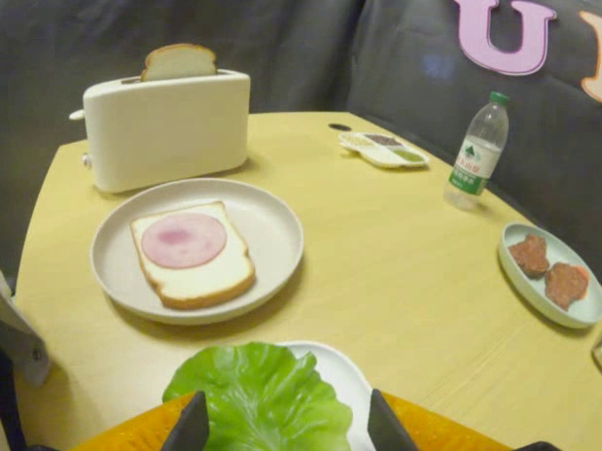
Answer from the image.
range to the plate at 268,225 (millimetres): 337
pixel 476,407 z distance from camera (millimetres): 187
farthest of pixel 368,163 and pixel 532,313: pixel 368,163
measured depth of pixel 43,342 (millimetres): 168
